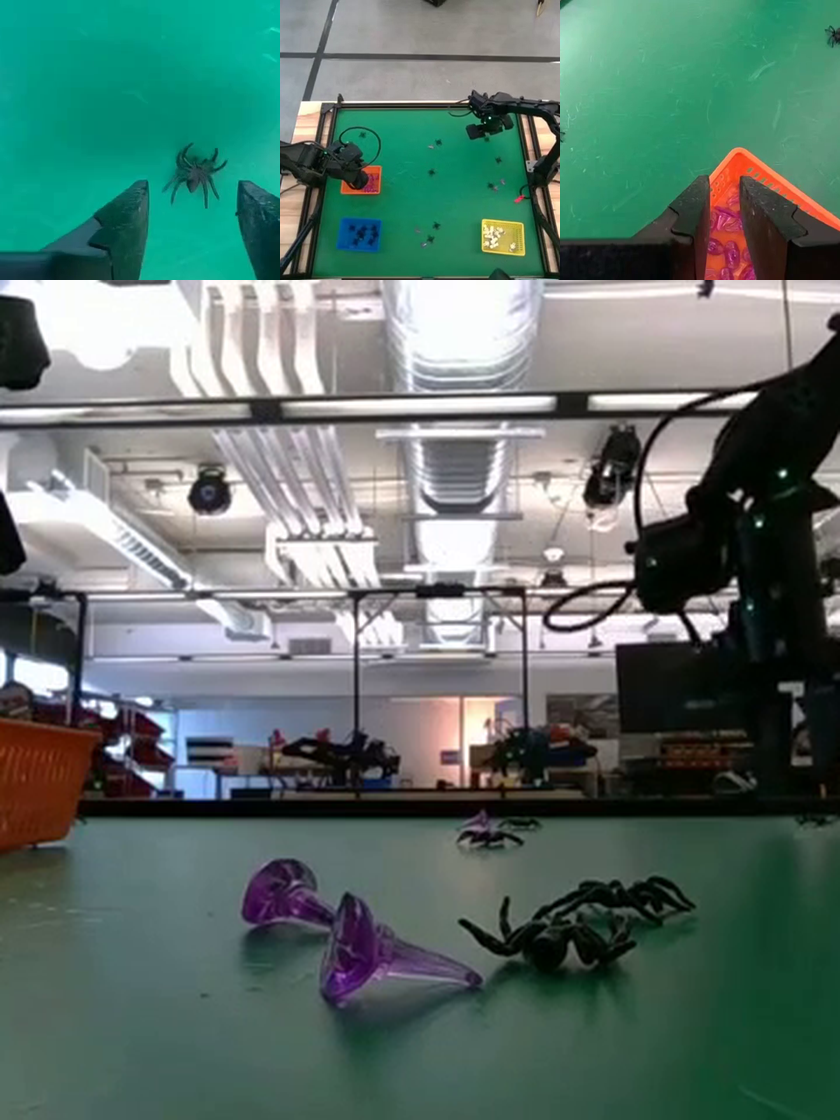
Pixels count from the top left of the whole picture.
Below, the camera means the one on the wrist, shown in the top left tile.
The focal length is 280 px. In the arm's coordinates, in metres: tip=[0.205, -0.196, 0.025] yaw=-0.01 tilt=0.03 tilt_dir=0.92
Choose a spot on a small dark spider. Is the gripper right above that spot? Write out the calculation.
Small dark spider: at (194, 175)
Spot straight below the gripper: (193, 167)
Error right in the image ≈ 0.001 m
Error up in the image ≈ -0.004 m
Image right, in the arm's axes = (cos(yaw), sin(yaw)) = (cos(-0.01), sin(-0.01)) = (1.000, -0.010)
Image up, in the arm's axes = (-sin(yaw), cos(yaw)) = (0.010, 1.000)
Move = error right × image right + error up × image up = 0.001 × (1.000, -0.010) + (-0.004) × (0.010, 1.000) = (0.001, -0.004) m
Goal = tip + move = (0.205, -0.196) + (0.001, -0.004) = (0.206, -0.200) m
Distance to move = √(0.001² + (-0.004)²) = 0.004 m
Lined up (within 0.02 m)? 0.004 < 0.02, so yes
